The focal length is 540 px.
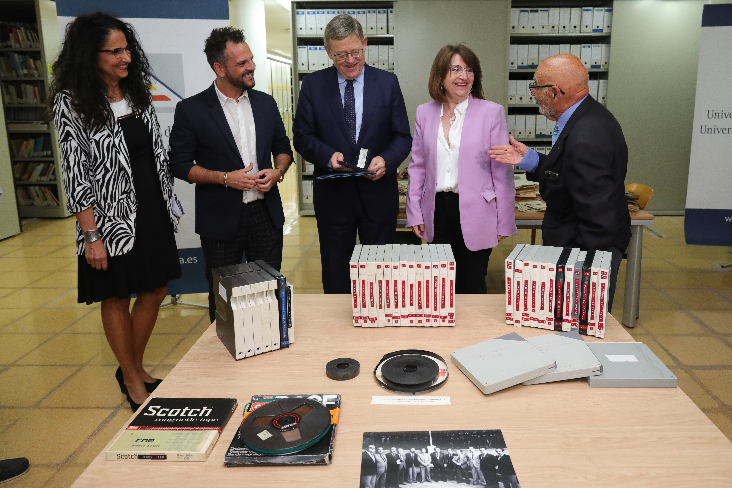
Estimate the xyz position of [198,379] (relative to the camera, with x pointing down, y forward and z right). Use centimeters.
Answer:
(42, 165, -52)

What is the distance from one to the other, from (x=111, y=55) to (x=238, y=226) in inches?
38.4

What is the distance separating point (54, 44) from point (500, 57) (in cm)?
583

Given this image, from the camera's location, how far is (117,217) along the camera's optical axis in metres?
2.42

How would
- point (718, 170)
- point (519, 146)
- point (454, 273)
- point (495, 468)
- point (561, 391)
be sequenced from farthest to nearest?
point (718, 170) > point (519, 146) > point (454, 273) > point (561, 391) > point (495, 468)

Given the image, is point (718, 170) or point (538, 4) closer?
point (718, 170)

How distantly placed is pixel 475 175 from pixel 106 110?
175cm

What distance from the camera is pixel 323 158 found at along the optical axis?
280cm

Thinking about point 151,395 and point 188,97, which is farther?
point 188,97

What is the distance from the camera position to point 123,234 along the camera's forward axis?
8.04 feet

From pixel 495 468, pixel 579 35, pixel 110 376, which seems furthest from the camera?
pixel 579 35

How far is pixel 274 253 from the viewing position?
2.98 m

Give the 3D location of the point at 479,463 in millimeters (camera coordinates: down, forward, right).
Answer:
(504, 1236, 261)

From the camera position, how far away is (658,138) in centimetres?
690

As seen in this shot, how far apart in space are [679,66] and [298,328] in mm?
6744

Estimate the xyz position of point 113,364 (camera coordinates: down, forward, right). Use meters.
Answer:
(0.74, 3.33, -1.57)

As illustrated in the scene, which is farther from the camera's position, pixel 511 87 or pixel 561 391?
pixel 511 87

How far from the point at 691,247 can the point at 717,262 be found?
508 millimetres

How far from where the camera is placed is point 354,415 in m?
1.45

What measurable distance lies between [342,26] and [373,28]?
4558mm

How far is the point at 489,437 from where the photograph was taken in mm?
1330

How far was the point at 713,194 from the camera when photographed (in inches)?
192

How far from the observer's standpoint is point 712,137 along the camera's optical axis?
476cm
